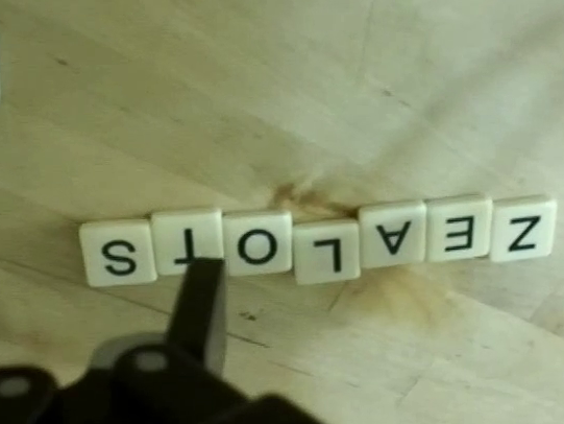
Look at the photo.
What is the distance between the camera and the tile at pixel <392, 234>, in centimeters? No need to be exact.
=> about 21 centimeters
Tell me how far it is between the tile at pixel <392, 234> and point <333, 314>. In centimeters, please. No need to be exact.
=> about 3 centimeters
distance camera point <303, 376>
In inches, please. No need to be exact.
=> about 10 inches
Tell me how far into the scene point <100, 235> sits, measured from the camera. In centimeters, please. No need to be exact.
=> about 20 centimeters
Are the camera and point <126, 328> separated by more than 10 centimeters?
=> yes
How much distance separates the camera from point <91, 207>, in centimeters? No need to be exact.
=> about 20 centimeters
